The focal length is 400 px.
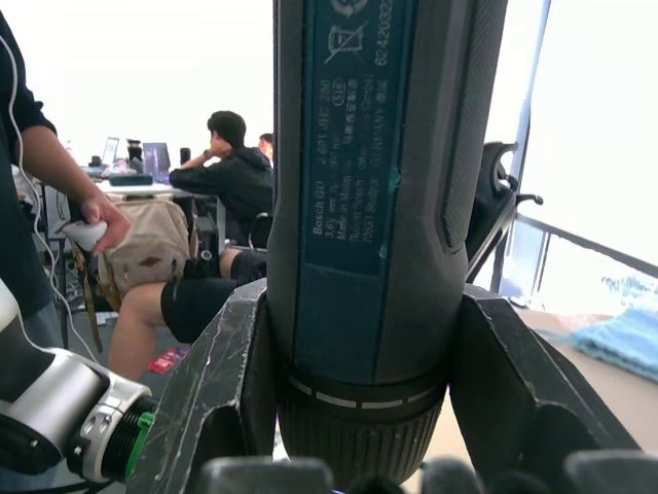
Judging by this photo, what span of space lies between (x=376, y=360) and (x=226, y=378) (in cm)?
2.6

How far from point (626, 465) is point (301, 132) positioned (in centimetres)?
6.1

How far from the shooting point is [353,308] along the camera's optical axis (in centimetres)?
6.7

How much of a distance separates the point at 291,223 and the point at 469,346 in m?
0.04

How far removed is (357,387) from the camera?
0.241 feet

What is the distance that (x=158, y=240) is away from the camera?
123.0cm

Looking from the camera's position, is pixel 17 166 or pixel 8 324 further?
pixel 17 166

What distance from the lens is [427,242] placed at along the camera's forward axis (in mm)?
63

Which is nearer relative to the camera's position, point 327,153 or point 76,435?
point 327,153

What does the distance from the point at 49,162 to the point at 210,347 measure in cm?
83.4

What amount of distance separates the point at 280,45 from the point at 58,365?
12.37 inches

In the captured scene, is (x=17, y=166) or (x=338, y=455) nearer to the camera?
(x=338, y=455)

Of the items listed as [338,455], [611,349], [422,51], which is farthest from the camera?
[611,349]

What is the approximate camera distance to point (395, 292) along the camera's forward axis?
2.57 inches

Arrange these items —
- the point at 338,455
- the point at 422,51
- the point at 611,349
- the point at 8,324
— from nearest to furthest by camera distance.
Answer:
the point at 422,51 → the point at 338,455 → the point at 8,324 → the point at 611,349

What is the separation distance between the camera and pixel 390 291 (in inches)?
2.56

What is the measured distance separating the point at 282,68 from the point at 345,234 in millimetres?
27

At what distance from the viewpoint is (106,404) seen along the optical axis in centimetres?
27.8

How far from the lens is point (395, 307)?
0.07 metres

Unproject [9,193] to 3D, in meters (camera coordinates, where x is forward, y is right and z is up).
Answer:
(0.586, -0.472, 0.076)

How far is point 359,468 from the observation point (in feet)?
0.27

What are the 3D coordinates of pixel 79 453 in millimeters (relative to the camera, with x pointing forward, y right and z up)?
(265, -167, -136)

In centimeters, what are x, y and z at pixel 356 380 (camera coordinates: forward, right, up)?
(7.3, 0.4, -2.4)
